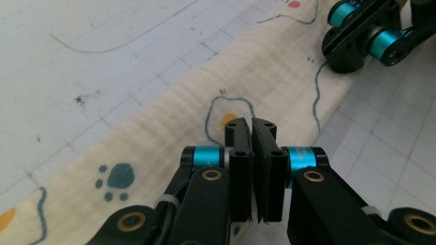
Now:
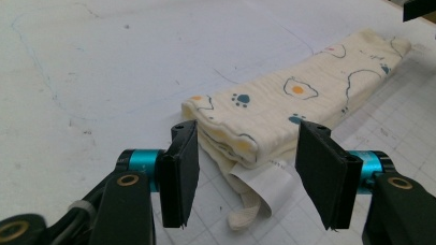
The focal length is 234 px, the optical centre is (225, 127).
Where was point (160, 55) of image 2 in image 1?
out of view
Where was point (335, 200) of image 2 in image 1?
on the gripper
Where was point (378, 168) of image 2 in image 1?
on the gripper
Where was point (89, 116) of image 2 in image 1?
out of view
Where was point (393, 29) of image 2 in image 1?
out of view
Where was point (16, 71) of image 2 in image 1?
out of view
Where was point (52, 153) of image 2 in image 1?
out of view
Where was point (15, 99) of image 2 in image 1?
out of view
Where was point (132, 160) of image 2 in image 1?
on the gripper
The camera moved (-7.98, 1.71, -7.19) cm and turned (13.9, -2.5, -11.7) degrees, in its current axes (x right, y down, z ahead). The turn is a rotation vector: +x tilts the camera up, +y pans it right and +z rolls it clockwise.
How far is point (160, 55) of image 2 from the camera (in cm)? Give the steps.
Match in image 1: out of view, so can't triangulate
Depth ≈ 23.1 cm
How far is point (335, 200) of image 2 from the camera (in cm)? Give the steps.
Match in image 1: it moves with the camera, so can't triangulate
Depth ≈ 7.4 cm
